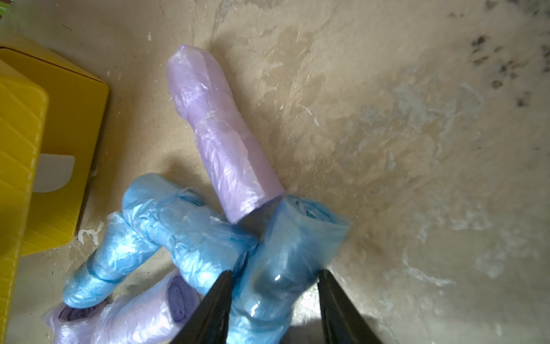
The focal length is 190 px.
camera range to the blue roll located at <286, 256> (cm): 9.2
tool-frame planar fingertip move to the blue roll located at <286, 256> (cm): right 0.5, up 1.4
